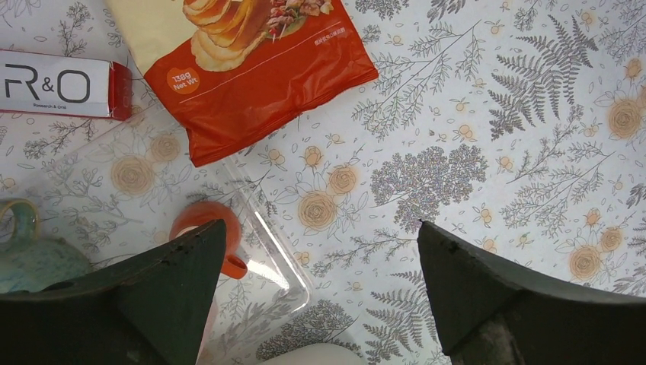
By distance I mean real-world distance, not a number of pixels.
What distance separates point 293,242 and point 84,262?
0.198 metres

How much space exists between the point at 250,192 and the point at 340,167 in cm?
9.5

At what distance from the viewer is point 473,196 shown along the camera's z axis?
35.8 cm

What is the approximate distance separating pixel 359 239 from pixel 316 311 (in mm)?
90

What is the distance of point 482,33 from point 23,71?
1.364 feet

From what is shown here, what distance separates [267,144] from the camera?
325mm

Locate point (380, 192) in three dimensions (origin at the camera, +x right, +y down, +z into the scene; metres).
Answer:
(0.059, 0.006, 0.345)

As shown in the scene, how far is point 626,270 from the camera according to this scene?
1.290ft

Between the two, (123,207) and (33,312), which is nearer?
(33,312)

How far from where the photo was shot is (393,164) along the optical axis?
1.125 ft

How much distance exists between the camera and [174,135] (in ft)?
1.027

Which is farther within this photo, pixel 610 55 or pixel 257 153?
pixel 610 55

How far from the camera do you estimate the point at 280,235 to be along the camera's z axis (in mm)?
337

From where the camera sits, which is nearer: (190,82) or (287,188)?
(190,82)

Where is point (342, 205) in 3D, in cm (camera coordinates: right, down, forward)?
(1.9, 2.0, 34.1)

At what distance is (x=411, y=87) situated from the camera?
13.25 inches

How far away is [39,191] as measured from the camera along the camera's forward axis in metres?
0.304

